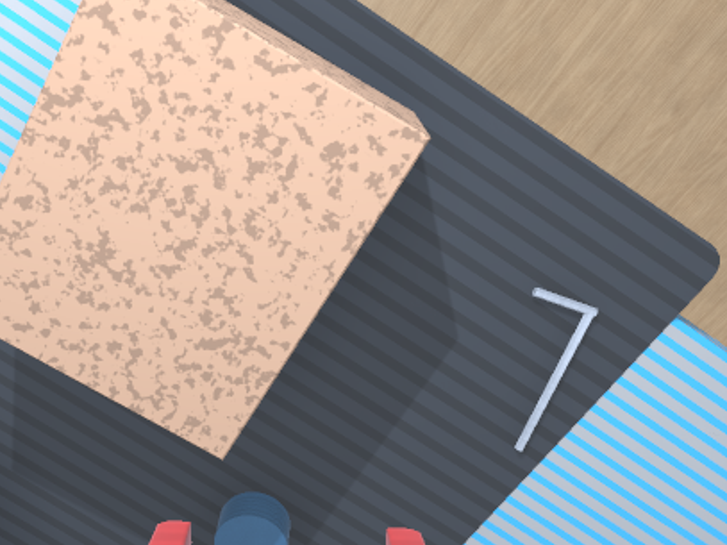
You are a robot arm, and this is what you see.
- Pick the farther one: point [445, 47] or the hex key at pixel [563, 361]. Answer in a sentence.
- Point [445, 47] sits farther back.
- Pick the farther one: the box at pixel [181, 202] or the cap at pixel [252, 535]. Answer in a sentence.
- The cap sits farther back.
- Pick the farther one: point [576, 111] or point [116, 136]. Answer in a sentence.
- Point [576, 111] sits farther back.
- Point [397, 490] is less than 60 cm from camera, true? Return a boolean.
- true
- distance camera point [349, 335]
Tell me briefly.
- Roughly 32 cm.
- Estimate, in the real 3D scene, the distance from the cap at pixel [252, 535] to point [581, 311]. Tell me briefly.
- About 18 cm.
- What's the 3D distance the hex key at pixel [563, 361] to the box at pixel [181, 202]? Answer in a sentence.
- That's roughly 18 cm.
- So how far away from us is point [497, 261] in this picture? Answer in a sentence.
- I'd estimate 31 cm.
